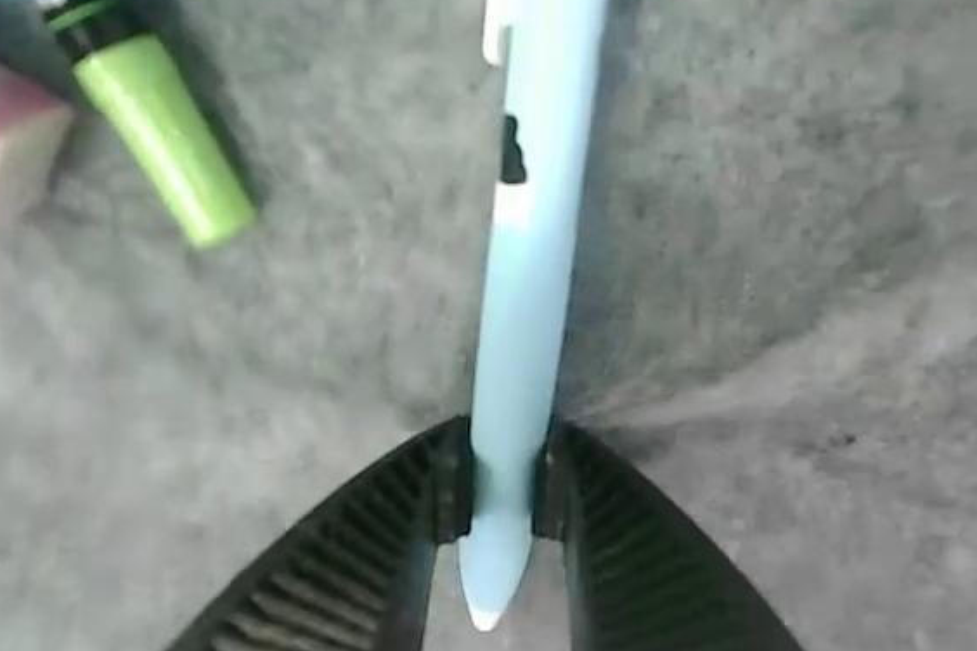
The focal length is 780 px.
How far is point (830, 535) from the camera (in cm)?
13.2
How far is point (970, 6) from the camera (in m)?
0.099
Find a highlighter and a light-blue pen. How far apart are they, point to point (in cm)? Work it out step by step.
Highlighter: pixel (163, 139), depth ~ 10.2 cm
Light-blue pen: pixel (536, 198), depth ~ 10.1 cm
Offset in the image plane ~ 4.9 cm
Depth offset = 10.2 - 10.1 = 0.1 cm
Straight-line distance = sqrt(offset in the image plane**2 + depth offset**2) = sqrt(4.9**2 + 0.1**2) = 4.9 cm
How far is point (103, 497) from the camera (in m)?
0.135
